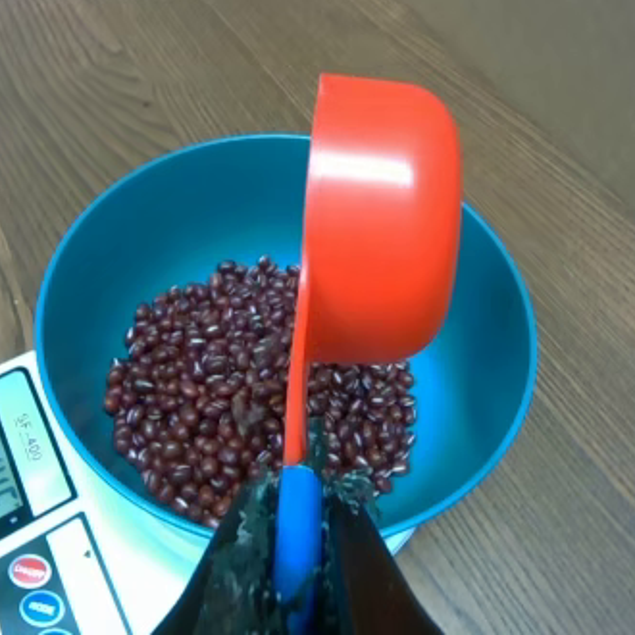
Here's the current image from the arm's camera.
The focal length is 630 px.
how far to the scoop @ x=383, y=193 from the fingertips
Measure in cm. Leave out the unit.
5.4
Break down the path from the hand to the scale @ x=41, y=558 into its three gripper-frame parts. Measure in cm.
left by 10.3, down by 11.8, forward by 9.6
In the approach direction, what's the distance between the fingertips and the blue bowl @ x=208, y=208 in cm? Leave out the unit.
19.1
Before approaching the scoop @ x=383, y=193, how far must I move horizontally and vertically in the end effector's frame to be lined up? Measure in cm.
right by 1.2, up by 4.1
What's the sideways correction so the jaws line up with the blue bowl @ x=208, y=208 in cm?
left by 4.8
